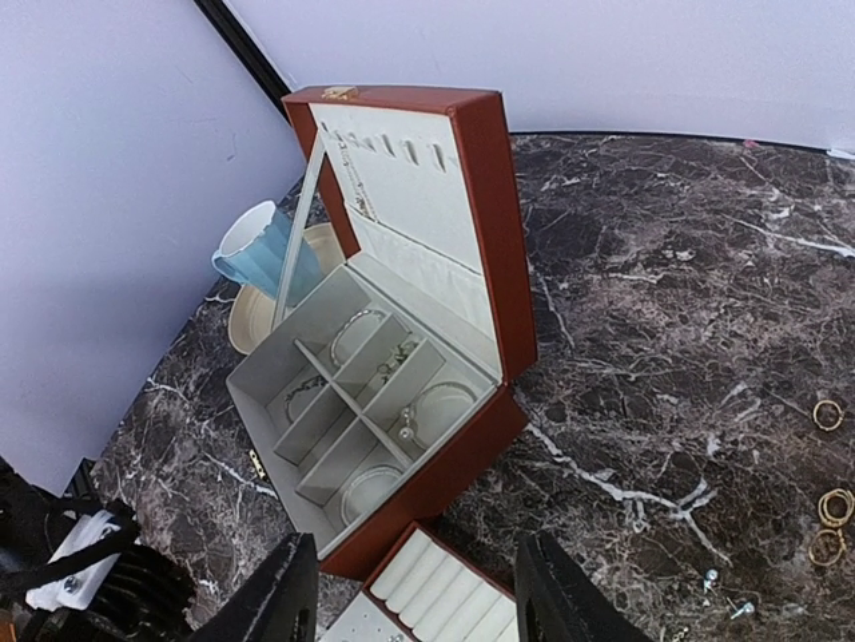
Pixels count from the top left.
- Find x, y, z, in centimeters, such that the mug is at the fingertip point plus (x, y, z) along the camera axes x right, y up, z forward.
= [-17.4, 11.9, 35.8]
